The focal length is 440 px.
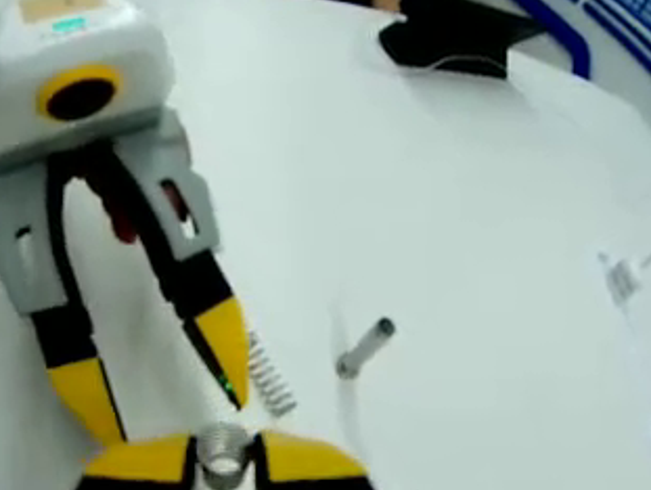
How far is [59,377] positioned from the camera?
135 millimetres

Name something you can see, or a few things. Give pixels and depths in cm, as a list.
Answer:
- loose spring (266, 375): 24.6 cm

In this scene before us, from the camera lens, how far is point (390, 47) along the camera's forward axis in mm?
542

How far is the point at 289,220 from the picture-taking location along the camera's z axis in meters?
0.327

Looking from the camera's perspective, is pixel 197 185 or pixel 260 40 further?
pixel 260 40

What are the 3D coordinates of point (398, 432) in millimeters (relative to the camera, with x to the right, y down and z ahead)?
(49, 114, 253)

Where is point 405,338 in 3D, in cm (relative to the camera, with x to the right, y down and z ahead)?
(5.6, 6.3, 29.5)

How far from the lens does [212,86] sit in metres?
0.403

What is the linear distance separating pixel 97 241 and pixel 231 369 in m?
0.158

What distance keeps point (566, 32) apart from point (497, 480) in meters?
2.940

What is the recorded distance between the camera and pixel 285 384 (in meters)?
0.248

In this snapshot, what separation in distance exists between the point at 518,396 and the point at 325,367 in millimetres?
152

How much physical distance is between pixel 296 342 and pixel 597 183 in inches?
19.75

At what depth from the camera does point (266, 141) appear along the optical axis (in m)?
0.374

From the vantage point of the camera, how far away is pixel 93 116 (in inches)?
5.10

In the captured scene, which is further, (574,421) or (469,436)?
(574,421)

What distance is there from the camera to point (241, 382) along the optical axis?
0.172 meters

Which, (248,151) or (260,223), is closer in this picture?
(260,223)
